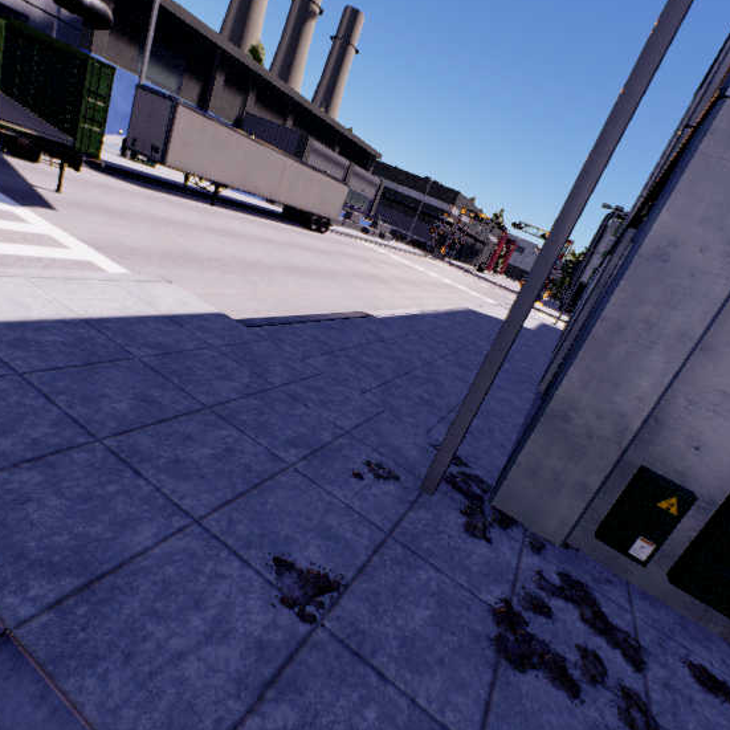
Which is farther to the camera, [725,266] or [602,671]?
[725,266]

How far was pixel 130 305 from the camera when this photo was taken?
6.78 m

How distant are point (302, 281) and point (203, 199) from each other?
43.8 ft

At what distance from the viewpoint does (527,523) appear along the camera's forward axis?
516 centimetres

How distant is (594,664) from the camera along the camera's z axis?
3.59 m

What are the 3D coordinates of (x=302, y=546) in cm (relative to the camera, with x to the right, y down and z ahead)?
(-52, 153, 363)

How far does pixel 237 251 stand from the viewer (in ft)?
48.8

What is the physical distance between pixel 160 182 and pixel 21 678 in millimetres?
24292

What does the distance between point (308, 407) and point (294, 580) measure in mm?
2828

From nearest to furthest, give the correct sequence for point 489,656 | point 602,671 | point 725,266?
1. point 489,656
2. point 602,671
3. point 725,266

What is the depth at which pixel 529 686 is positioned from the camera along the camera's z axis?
10.4 feet

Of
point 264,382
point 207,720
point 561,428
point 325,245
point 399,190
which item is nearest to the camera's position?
point 207,720

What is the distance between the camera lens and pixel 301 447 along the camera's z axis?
16.3 ft

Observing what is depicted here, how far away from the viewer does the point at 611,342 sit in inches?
176

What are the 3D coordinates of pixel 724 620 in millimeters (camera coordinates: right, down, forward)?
(3983, 2827, 4536)

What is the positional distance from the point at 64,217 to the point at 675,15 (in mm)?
12287

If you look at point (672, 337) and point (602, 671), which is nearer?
point (602, 671)

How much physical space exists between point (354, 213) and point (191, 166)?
27512 mm

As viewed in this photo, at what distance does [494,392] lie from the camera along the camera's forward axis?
10.0 metres

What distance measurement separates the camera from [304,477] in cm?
448

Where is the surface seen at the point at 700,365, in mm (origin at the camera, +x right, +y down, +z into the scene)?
(3540, -4, 4305)

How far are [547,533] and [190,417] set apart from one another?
14.4ft
